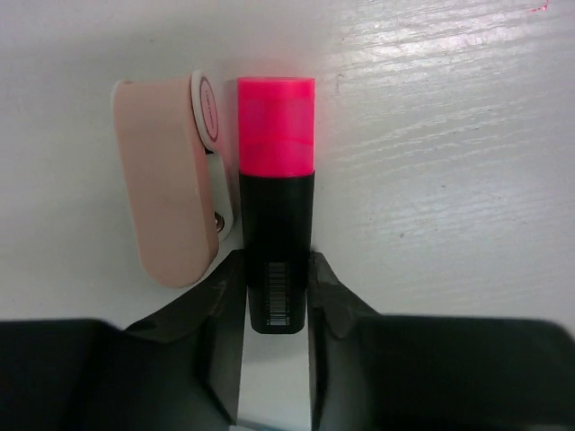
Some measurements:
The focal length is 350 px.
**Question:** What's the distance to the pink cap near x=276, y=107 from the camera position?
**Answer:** Approximately 11.1 centimeters

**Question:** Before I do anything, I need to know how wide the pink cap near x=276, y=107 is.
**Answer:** Approximately 2.5 centimeters

